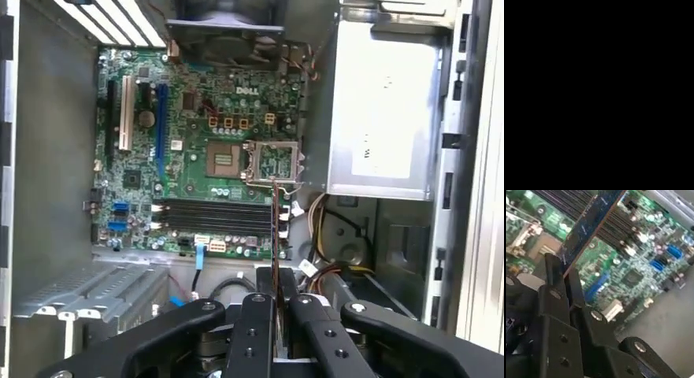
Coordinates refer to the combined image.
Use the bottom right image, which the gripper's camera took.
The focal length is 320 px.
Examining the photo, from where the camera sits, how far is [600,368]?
3.71 inches

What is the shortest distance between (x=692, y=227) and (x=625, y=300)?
123mm

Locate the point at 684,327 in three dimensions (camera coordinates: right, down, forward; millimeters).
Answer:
(94, 50, 382)

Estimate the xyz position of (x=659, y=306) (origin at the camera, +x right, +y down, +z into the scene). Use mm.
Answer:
(76, 30, 434)

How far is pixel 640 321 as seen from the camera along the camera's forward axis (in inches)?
17.72

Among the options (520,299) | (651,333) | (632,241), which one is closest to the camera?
(520,299)

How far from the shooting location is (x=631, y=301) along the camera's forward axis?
0.441 meters

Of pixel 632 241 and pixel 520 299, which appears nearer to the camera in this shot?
pixel 520 299

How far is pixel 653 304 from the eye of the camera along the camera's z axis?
44.5 centimetres

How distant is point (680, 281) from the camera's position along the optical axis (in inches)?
16.69

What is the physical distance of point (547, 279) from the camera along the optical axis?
0.136 metres

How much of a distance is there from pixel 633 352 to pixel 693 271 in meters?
0.324

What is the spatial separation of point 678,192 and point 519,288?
274 millimetres

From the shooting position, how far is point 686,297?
405mm

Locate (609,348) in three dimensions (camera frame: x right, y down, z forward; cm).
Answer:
(0.3, 1.9, 9.7)

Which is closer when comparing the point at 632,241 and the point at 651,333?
the point at 632,241

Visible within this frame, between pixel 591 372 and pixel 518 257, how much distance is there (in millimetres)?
299

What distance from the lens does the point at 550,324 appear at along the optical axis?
0.095 metres

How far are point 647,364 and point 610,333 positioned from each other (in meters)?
0.017

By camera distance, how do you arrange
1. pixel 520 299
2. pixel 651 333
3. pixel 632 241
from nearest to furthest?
1. pixel 520 299
2. pixel 632 241
3. pixel 651 333

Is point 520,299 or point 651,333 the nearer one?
point 520,299

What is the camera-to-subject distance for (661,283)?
1.420 feet
